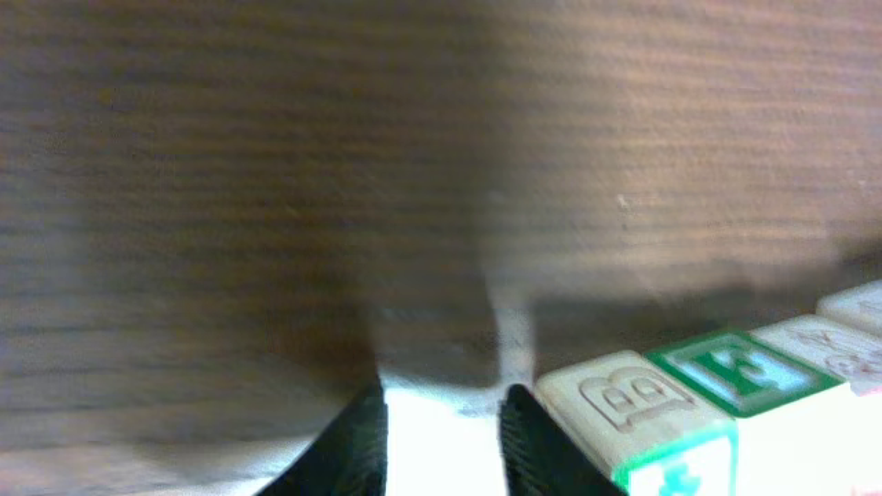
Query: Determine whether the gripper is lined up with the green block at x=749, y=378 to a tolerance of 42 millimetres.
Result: no
